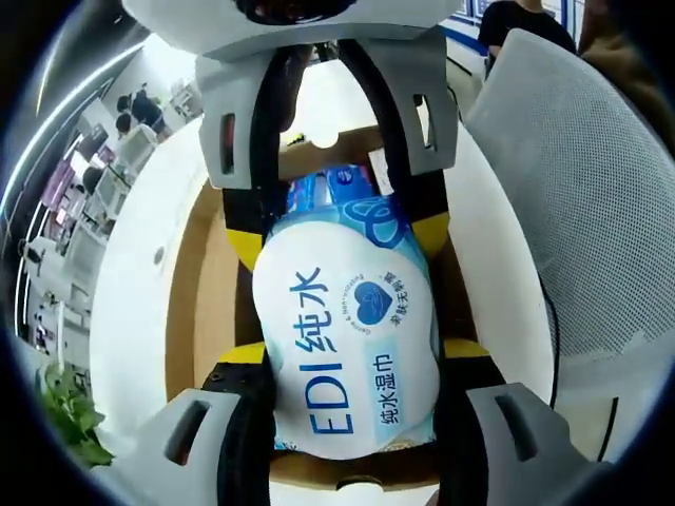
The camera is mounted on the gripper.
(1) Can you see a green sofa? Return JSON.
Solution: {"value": false}
(2) Please give distance of the point at <305, 426> from the point at <181, 249>. Measure in millimetres. Return JSON.
Solution: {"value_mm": 272}
